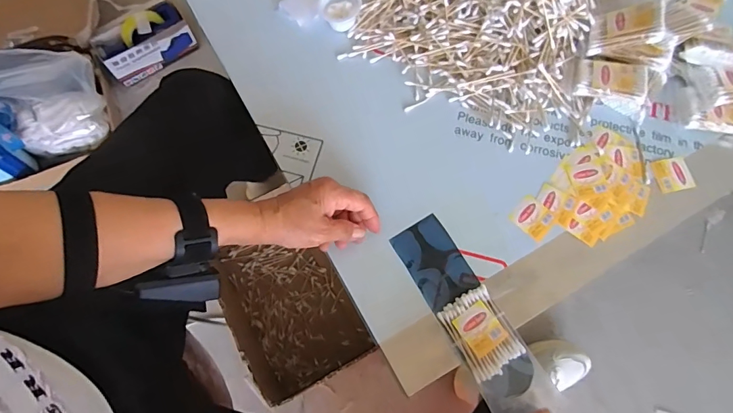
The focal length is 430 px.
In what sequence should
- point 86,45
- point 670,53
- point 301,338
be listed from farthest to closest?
point 86,45, point 301,338, point 670,53

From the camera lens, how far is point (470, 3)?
517 mm

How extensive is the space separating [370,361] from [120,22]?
95.6 centimetres

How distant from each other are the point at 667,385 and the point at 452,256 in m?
0.701

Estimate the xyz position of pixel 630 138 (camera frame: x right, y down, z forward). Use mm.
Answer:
(313, -81, 506)

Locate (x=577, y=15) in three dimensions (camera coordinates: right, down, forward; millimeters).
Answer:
(244, -222, 495)

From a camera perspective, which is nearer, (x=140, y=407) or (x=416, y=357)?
(x=140, y=407)

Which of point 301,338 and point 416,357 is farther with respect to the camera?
point 301,338

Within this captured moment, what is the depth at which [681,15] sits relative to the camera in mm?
500

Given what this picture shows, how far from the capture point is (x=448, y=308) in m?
0.439

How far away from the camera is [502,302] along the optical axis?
0.442 m

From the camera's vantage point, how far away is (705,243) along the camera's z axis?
0.977 metres

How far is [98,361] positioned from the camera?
35.7 centimetres

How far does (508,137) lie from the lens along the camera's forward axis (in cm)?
50.3

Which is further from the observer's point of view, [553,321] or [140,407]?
[553,321]

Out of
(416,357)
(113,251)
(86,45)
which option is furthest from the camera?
(86,45)

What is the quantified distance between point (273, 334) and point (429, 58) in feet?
1.964

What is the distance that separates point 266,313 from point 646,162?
27.35 inches

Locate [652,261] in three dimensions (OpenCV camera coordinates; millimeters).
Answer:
(633, 122, 946)

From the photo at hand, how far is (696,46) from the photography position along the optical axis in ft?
1.612

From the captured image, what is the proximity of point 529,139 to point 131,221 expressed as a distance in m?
0.422

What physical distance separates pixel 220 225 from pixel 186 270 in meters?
0.054

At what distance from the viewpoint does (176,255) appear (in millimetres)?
357
